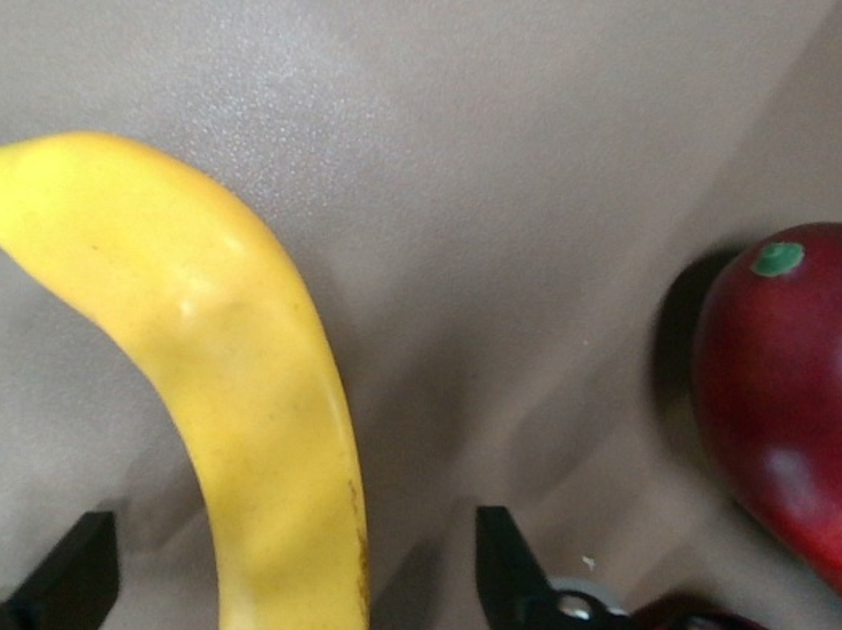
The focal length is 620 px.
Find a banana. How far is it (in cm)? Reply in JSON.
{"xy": [127, 231], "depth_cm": 11.7}
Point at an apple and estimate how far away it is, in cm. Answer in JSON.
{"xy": [770, 334], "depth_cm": 12.1}
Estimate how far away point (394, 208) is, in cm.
14.8
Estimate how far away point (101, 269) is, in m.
0.117
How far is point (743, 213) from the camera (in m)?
0.156
